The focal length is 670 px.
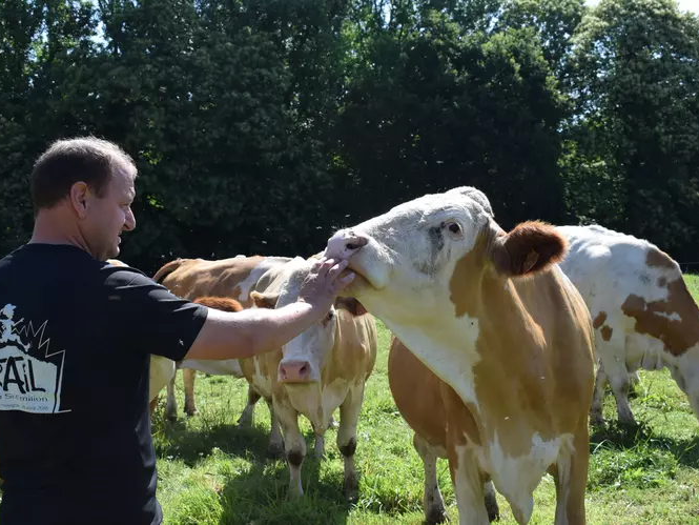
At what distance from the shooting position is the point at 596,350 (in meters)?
8.08

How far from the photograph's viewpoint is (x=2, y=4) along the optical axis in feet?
73.7

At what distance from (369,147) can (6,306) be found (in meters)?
24.8

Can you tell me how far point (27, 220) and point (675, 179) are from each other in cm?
2313

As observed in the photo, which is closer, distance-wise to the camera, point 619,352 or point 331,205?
point 619,352

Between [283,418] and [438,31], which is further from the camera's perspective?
[438,31]

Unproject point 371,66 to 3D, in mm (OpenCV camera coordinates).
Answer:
(926, -8236, 28454)

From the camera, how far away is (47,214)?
79.6 inches

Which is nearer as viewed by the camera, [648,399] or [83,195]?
[83,195]

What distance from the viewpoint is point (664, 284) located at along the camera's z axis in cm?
776

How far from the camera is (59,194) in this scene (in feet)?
6.54

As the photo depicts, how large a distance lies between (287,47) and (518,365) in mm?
25692

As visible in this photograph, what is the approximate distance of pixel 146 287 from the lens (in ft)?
6.49

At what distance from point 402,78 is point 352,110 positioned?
88.6 inches

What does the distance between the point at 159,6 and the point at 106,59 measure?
2.49m

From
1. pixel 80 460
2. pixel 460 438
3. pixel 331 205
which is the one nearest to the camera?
pixel 80 460

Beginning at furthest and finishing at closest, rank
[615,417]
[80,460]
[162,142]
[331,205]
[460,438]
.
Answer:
[331,205]
[162,142]
[615,417]
[460,438]
[80,460]

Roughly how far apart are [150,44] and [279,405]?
61.6 feet

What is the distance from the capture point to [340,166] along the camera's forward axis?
2709cm

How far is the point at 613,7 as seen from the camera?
27510mm

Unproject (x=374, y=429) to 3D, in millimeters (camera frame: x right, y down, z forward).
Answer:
(270, 1796, 7259)

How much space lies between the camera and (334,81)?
27.8m

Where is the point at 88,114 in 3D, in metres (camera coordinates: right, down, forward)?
(-7.95, -4.52, 20.37)
